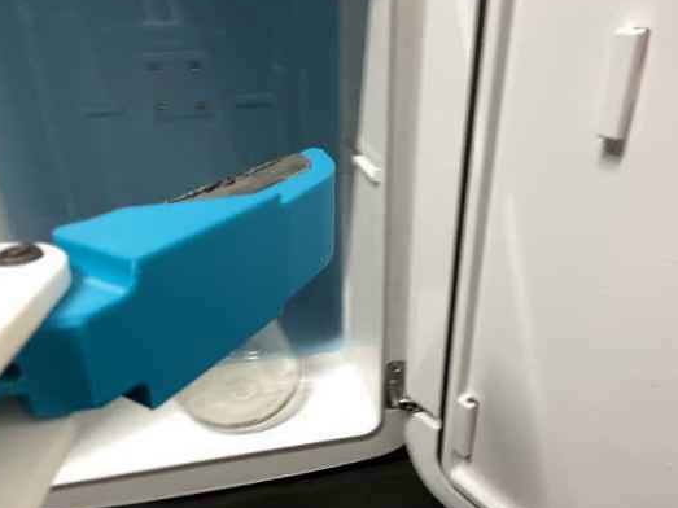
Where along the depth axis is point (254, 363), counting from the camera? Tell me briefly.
Point (254, 363) is at a depth of 39.4 centimeters.

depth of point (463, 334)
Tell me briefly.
The estimated depth of point (463, 334) from the camera is 26.7 centimeters.

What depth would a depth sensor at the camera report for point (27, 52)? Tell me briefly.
Point (27, 52) is at a depth of 36.7 centimeters.

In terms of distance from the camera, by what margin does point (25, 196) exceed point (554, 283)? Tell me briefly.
Along the optical axis, point (25, 196) is offset behind point (554, 283) by 15.3 centimeters.

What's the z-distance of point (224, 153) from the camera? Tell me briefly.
Point (224, 153) has a depth from the camera of 44.3 centimeters.

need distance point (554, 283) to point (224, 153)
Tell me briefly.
A string stretched from point (554, 283) to point (224, 153) would measure 29.2 centimeters.

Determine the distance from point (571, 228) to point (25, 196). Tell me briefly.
Point (571, 228) and point (25, 196) sit about 34.4 centimeters from each other.

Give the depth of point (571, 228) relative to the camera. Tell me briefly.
From where the picture was taken, point (571, 228) is about 21.5 centimeters away.

